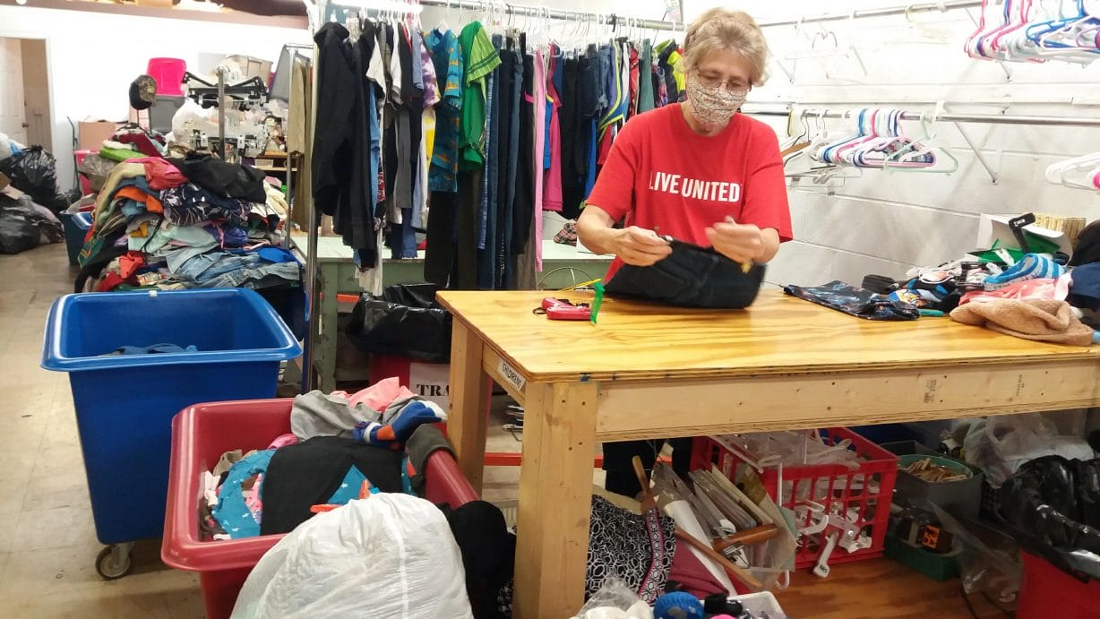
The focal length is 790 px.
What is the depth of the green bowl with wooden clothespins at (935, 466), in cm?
239.1
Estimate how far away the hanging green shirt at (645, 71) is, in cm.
340.6
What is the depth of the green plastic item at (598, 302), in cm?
165.6
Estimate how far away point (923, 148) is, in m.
2.61
